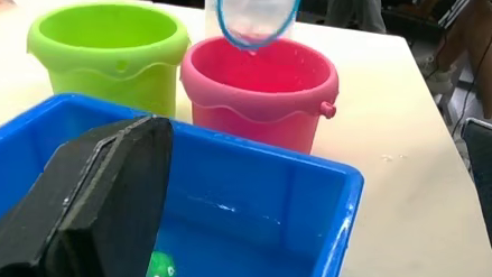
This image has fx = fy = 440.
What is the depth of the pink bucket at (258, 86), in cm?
29.6
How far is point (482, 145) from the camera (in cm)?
9.2
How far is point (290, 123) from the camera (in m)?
0.29
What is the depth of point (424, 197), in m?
0.36
